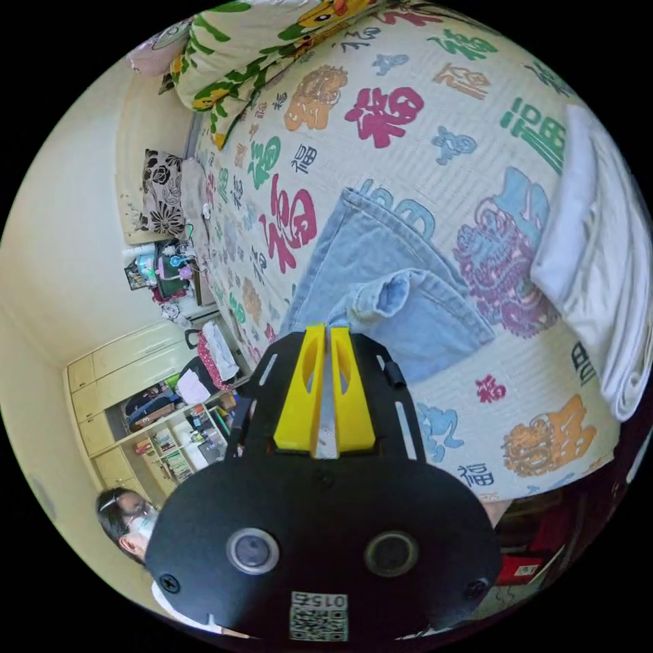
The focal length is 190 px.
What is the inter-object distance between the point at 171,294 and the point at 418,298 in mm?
2203

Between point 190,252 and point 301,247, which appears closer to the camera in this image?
point 301,247

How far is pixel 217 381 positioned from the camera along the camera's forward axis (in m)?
1.595

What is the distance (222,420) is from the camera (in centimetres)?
216.1

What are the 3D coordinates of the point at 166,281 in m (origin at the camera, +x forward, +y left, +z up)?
(1.417, 1.504, 0.463)

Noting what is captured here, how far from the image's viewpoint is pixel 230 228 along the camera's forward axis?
654 millimetres

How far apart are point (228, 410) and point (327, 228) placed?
2.773 meters

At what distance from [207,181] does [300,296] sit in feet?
3.074

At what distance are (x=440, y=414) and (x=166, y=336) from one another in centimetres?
309.8

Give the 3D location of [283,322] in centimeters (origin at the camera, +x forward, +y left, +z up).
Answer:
(56.3, 12.5, 2.6)

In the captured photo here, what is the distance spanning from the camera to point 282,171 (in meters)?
0.348

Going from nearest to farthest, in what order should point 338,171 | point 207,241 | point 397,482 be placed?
1. point 397,482
2. point 338,171
3. point 207,241

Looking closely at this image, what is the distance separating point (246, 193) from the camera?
48.1 cm

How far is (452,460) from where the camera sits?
291mm

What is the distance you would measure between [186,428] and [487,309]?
3350 millimetres

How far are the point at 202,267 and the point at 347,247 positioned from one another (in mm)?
1305

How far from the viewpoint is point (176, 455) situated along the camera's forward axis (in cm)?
187.5

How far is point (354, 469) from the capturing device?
47 mm

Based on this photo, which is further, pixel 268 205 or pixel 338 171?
pixel 268 205

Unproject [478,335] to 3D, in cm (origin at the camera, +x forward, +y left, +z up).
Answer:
(20.8, -20.6, -0.7)

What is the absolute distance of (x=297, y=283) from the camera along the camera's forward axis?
1.462 feet

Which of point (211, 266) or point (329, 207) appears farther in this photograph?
point (211, 266)

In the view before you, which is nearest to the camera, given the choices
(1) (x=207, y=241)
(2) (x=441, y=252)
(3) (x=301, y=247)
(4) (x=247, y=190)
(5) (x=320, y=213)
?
(2) (x=441, y=252)
